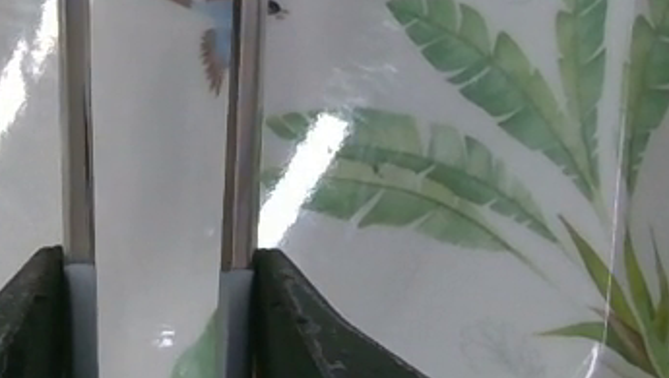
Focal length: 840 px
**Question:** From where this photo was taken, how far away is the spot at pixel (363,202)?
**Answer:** Depth: 213 millimetres.

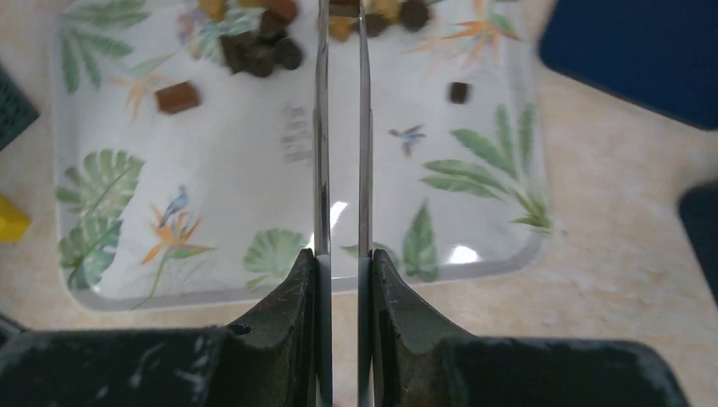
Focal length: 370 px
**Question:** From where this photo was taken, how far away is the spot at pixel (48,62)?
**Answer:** Depth: 372 millimetres.

